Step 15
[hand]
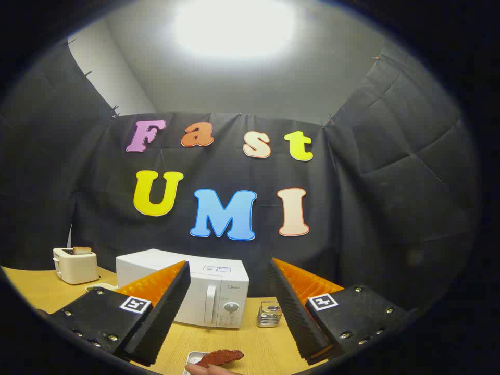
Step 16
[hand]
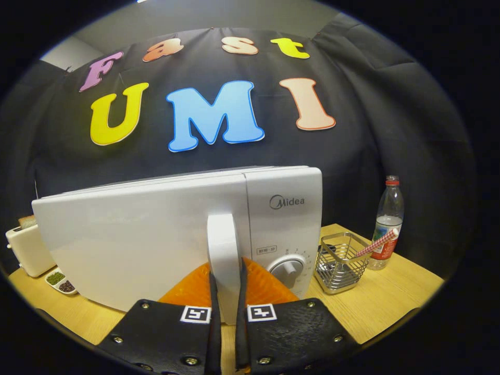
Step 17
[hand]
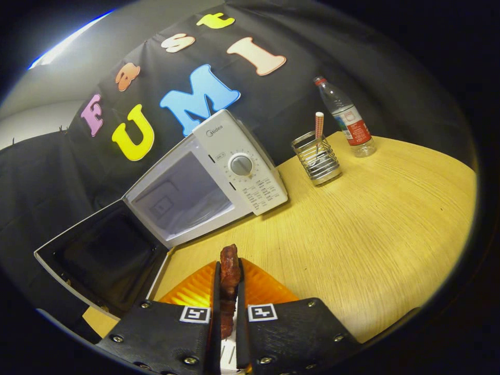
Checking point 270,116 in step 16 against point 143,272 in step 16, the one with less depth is point 143,272 in step 16.
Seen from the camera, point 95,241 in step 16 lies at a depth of 0.112 m.
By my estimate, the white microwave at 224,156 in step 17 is 0.310 m from the camera.
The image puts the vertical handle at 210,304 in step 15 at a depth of 0.332 m.
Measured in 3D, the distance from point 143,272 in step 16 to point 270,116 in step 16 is 0.615 m.
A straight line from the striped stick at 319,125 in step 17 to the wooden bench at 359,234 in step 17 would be 0.214 m long.
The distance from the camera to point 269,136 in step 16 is 0.568 m.
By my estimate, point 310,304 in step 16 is 0.063 m from the camera.
